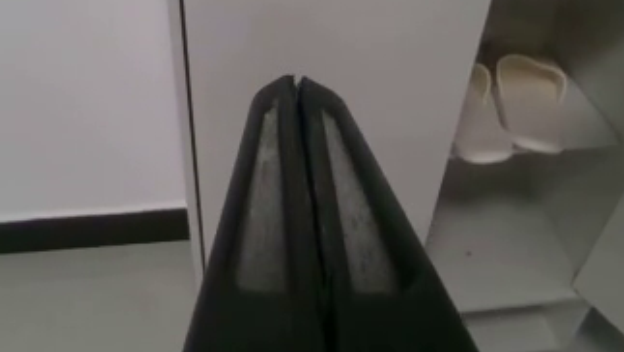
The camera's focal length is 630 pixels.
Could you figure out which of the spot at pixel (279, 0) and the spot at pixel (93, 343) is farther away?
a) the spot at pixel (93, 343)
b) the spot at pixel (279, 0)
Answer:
a) the spot at pixel (93, 343)
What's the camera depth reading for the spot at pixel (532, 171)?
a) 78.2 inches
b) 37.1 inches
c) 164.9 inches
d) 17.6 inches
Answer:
b) 37.1 inches
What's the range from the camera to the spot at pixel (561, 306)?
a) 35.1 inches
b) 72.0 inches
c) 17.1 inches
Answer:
a) 35.1 inches
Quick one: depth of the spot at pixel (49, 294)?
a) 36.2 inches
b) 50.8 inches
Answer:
a) 36.2 inches
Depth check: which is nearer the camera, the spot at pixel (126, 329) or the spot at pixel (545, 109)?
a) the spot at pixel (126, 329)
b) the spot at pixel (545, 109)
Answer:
b) the spot at pixel (545, 109)
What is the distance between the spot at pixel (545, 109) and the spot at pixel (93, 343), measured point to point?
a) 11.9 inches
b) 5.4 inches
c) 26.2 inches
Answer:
c) 26.2 inches
